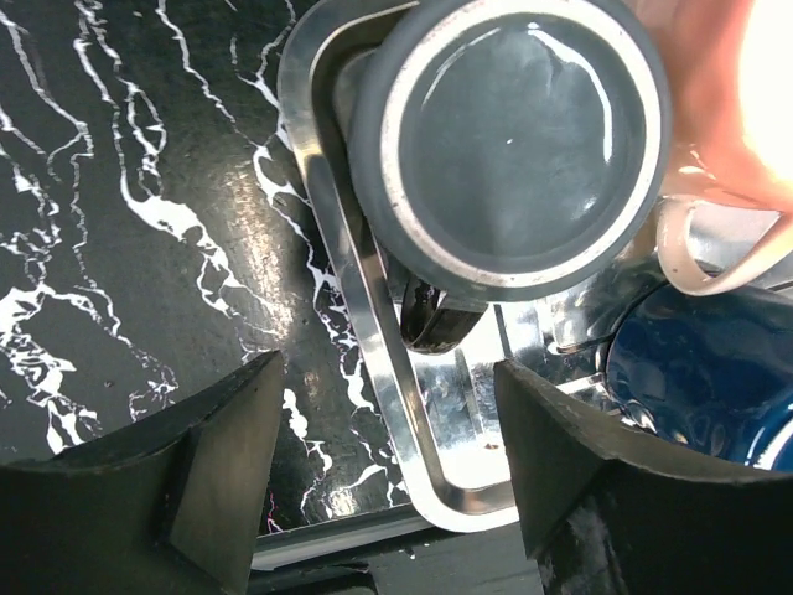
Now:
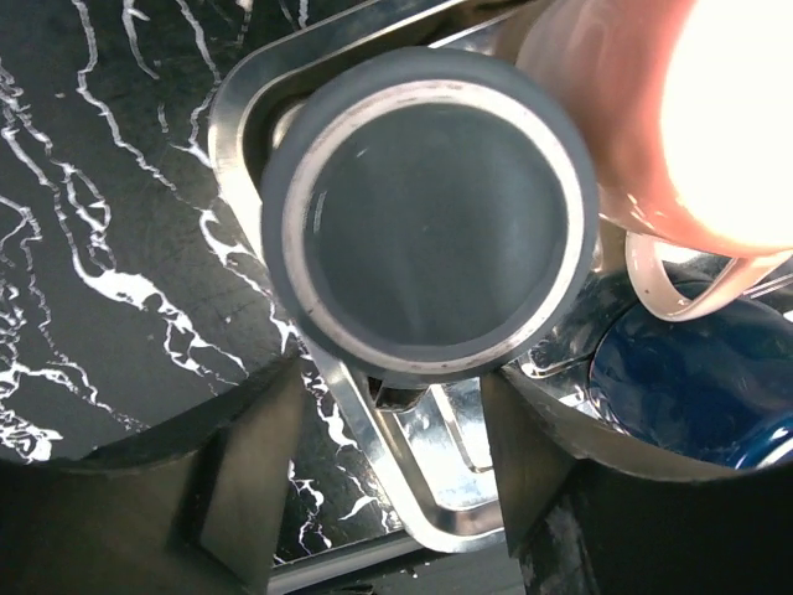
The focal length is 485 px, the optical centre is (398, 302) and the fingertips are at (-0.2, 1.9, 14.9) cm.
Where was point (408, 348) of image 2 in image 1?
[479, 256]
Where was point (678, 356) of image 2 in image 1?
[696, 334]
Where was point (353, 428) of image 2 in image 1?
[376, 385]
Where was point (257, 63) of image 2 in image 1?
[336, 5]
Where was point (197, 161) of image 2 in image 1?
[261, 96]
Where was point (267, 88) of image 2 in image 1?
[343, 29]
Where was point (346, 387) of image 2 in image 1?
[374, 341]
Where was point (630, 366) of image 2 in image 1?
[650, 345]
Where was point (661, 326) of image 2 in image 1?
[681, 308]
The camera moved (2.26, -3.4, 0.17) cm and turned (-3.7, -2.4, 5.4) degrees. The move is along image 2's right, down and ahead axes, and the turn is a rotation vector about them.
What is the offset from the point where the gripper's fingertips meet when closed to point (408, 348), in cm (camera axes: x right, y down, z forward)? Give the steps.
In image 1: (479, 256)
Lens distortion: small
Corrected for the turn = (479, 256) rotated by (3.7, 2.4, -5.4) degrees = (495, 215)
Disparity in y = 215 - 348 = -133 px
Pixels from centre = 215 - 302 = -87 px
Depth = (focal length * move down - pixels from centre * move ahead) / disparity = (485 * (-3.4) - (-87) * 0.17) / (-133) = (-1649 - (-14.79)) / (-133) = -1634.21 / (-133) = 12.3 cm
Right of the camera = (x - centre x) * depth / focal length = (408 - 398) * 12.3 / 485 = 0.3 cm
Down from the camera = (y - centre y) * depth / focal length = (348 - 302) * 12.3 / 485 = 1.2 cm
Offset = (right, down, depth) - fingertips = (0.3, 1.2, 12.3) - (-0.2, 1.9, 14.9) = (0.5, -0.7, -2.6) cm
If I closed now, would that point be between the fingertips? no
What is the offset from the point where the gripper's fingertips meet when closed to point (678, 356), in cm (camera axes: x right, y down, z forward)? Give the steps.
In image 1: (696, 334)
Lens distortion: small
Corrected for the turn = (696, 334) rotated by (3.7, 2.4, -5.4) degrees = (725, 273)
Disparity in y = 273 - 356 = -83 px
Pixels from centre = 273 - 302 = -29 px
Depth = (focal length * move down - pixels from centre * move ahead) / disparity = (485 * (-3.4) - (-29) * 0.17) / (-83) = (-1649 - (-4.93)) / (-83) = -1644.07 / (-83) = 19.8 cm
Right of the camera = (x - centre x) * depth / focal length = (678 - 398) * 19.8 / 485 = 11.4 cm
Down from the camera = (y - centre y) * depth / focal length = (356 - 302) * 19.8 / 485 = 2.2 cm
Offset = (right, down, depth) - fingertips = (11.4, 2.2, 19.8) - (-0.2, 1.9, 14.9) = (11.6, 0.3, 4.9) cm
If I closed now, would that point be between the fingertips? no
